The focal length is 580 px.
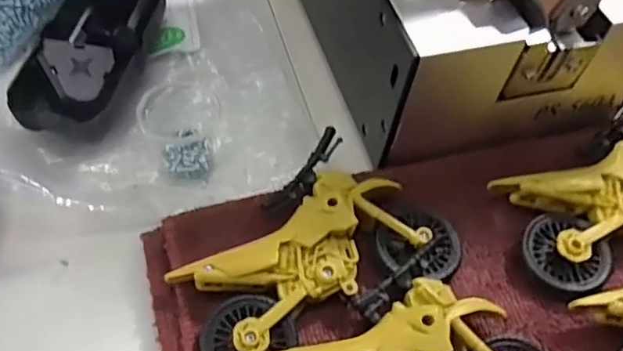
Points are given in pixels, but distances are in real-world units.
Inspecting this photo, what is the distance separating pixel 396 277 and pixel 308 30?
6.77 inches

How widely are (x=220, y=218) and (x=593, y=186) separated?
16.5 centimetres

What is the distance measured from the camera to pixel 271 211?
256 mm

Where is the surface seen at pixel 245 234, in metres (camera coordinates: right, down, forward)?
(-0.030, 0.026, 0.255)

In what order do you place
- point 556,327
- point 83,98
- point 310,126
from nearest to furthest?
point 556,327, point 83,98, point 310,126

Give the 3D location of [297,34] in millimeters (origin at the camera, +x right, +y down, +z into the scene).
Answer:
(-9, -83, 347)

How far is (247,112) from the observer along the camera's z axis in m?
0.311

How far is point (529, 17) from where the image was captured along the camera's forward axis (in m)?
0.242

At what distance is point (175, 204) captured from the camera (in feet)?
0.879

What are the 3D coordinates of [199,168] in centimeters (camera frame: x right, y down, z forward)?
(-5.5, -0.3, 28.1)

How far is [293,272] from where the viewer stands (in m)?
0.237

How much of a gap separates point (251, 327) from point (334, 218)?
0.191ft

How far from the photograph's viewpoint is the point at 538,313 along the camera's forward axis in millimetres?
252

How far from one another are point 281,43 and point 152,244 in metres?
0.152

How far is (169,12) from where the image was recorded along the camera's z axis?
0.341m

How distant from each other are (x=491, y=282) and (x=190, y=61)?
0.636 feet

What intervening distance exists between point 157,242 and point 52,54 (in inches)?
4.42

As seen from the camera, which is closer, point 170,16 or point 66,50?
point 66,50

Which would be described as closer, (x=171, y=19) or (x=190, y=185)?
(x=190, y=185)

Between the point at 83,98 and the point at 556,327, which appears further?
the point at 83,98

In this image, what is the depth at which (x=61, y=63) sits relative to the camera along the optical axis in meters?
0.279

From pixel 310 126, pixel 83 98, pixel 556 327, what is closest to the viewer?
pixel 556 327

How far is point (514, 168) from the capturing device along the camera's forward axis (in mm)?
290
